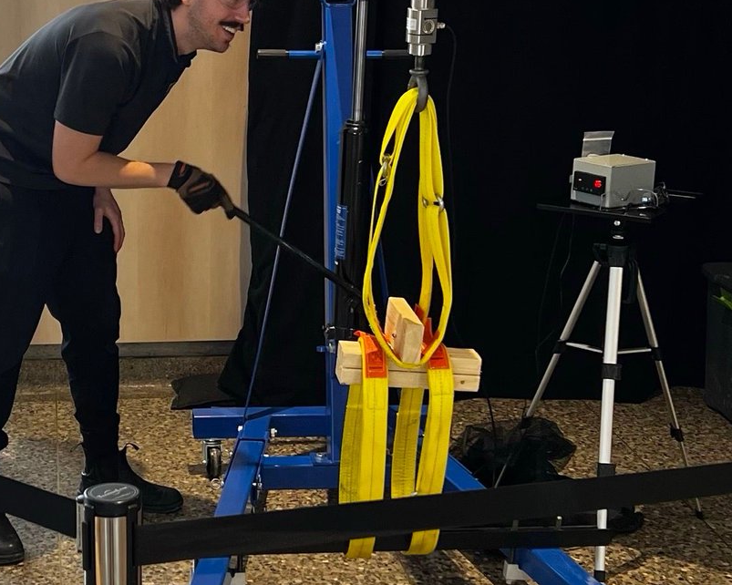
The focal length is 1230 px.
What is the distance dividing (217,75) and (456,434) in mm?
1347

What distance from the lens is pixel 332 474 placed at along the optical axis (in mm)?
3049

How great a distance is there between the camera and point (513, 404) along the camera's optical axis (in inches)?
158

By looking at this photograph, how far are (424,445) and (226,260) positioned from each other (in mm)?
1889

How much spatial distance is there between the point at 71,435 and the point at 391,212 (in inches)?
46.6

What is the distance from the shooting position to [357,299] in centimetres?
277

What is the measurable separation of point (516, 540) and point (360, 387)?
0.46 metres

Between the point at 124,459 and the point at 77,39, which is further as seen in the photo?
the point at 124,459

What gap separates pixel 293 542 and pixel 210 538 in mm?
110

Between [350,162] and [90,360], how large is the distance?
0.82 metres

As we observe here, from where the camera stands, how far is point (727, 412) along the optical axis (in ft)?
12.7

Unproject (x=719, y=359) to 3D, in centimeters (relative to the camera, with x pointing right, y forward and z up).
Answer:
(109, 387, -21)

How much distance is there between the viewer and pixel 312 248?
390 cm

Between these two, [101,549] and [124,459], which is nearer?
[101,549]

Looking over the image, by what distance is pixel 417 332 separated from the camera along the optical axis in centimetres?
229

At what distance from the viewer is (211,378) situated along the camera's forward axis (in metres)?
4.01

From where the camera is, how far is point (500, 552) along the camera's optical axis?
2.92 metres

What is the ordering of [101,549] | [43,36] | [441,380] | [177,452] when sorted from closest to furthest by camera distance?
[101,549]
[441,380]
[43,36]
[177,452]

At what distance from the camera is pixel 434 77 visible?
12.5ft

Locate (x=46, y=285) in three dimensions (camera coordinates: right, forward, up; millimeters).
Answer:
(-749, 2857, 16)

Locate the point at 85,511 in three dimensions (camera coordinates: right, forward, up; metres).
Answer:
(-0.33, 1.43, -0.26)

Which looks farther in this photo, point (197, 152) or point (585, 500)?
point (197, 152)

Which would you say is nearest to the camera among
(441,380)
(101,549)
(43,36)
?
(101,549)
